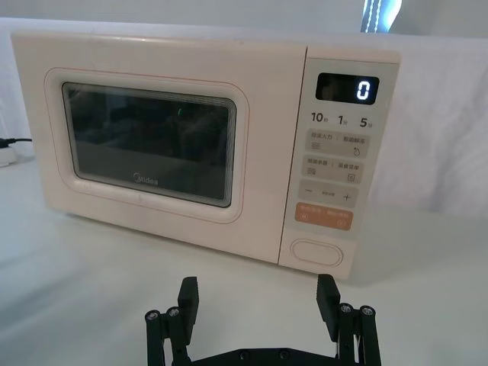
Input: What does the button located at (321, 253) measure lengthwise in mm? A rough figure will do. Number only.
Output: 55
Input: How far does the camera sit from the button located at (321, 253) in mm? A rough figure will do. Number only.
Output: 331
